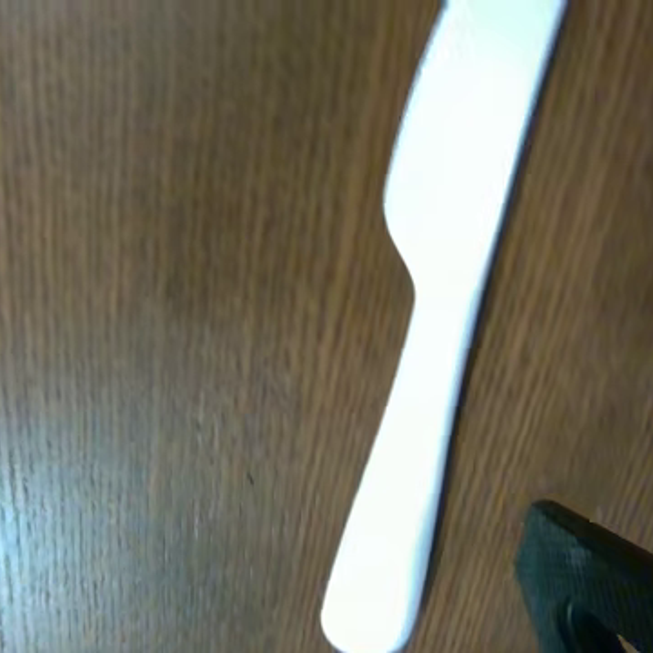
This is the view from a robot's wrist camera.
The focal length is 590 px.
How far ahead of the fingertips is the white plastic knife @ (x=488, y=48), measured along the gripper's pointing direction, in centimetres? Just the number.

5

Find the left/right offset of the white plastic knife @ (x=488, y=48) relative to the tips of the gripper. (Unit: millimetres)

right by 45

